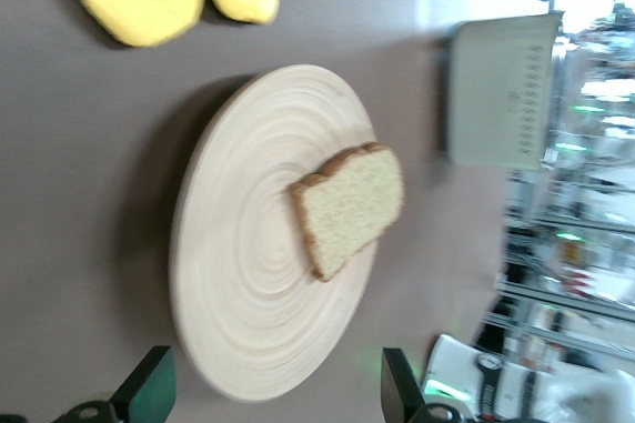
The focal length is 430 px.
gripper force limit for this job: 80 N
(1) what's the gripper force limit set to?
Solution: it's set to 80 N
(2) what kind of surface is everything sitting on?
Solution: it's all on a plain, smooth grey-brown tabletop.
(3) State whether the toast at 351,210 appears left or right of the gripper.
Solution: Relative to the end effector, the toast at 351,210 falls on the right.
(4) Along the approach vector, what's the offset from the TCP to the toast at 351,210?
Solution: The approach depth from the fingertips to the toast at 351,210 is about 29.6 centimeters.
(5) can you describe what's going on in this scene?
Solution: a slice of bread with a brown crust lies on a round, pale wood-look plate, with the dark gripper fingers at the bottom of the view. there are yellow objects at the top left and a pale, boxy item with a row of small marks at the top right. the background on the right is a blurry, cluttered room with metal framing, and part of a white robot-like machine shows at the bottom right.
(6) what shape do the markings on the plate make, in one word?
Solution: rings
